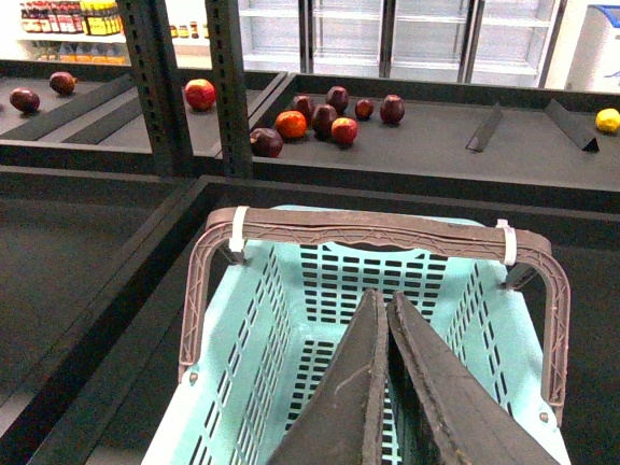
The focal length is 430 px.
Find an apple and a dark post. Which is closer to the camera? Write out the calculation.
Apple: pixel (346, 128), depth ≈ 118.0 cm
Dark post: pixel (228, 72), depth ≈ 75.5 cm
Comparison: 75.5 < 118.0
Closer: dark post
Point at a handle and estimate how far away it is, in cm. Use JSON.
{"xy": [446, 239], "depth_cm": 31.4}
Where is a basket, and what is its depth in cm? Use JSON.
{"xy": [264, 341], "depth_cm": 48.1}
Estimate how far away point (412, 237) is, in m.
0.32
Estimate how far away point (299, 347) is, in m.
0.59
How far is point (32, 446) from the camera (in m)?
0.46
